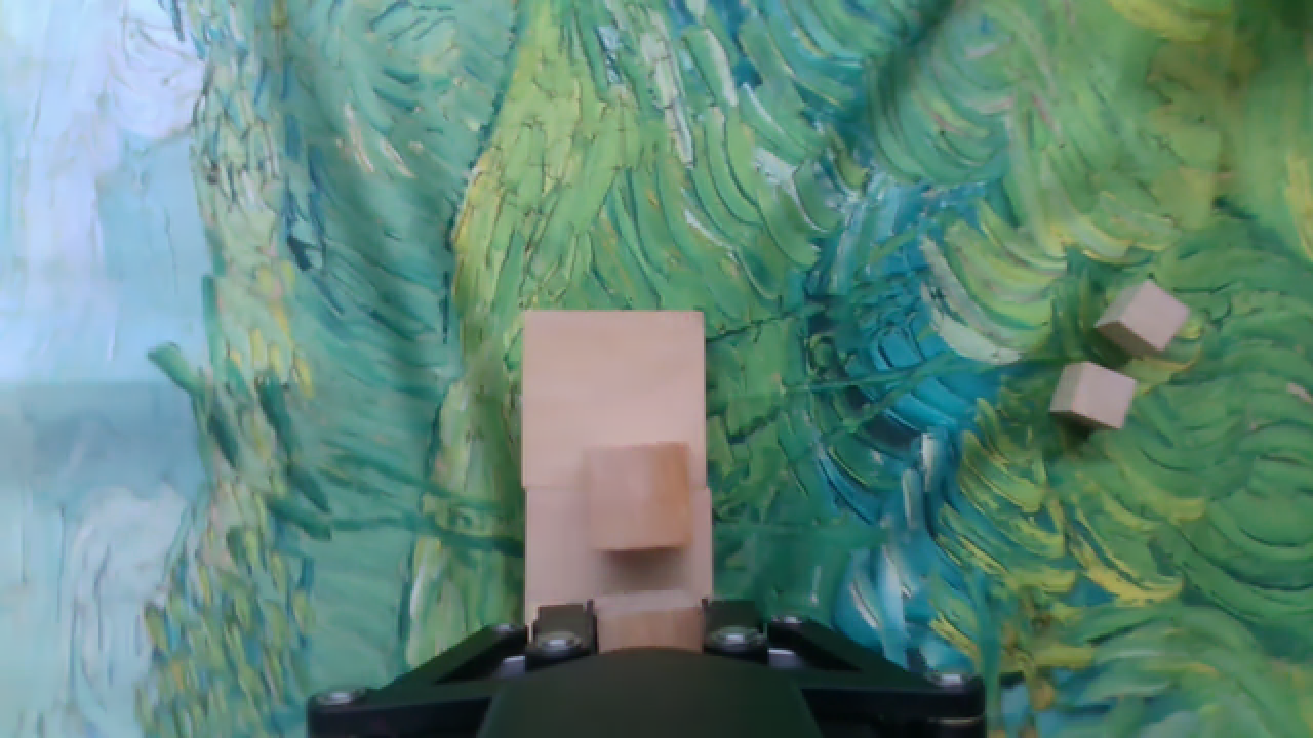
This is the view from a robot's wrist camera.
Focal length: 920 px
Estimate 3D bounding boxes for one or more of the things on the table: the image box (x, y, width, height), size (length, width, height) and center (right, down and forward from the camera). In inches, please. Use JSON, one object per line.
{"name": "flat wooden block", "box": [1050, 363, 87, 67], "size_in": [0.9, 0.9, 0.7], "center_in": [6.5, 0.4, 13.9]}

